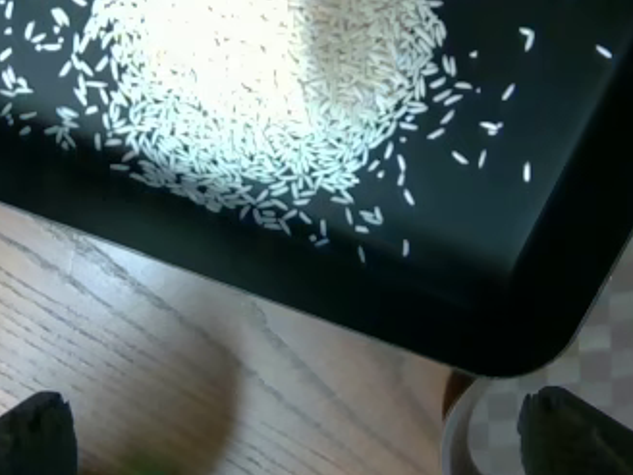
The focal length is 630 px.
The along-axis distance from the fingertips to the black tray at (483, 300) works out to 0.127 m.
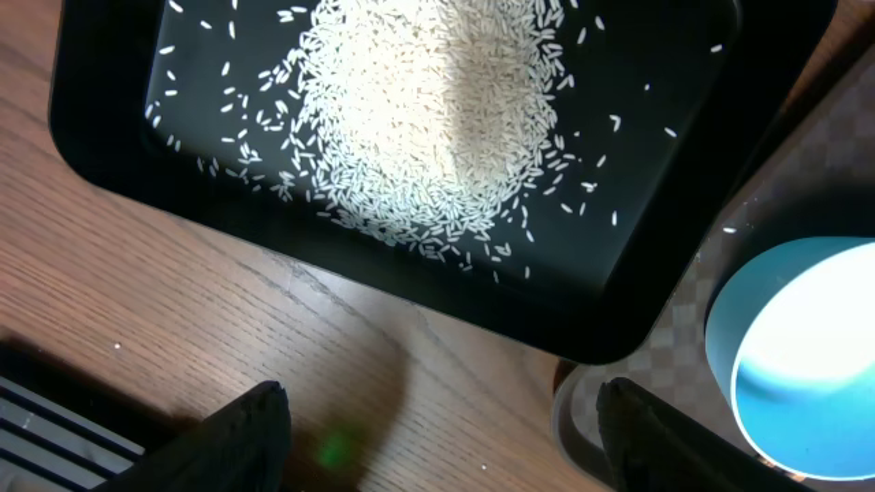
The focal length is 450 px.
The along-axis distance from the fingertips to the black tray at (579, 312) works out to 0.126 m.
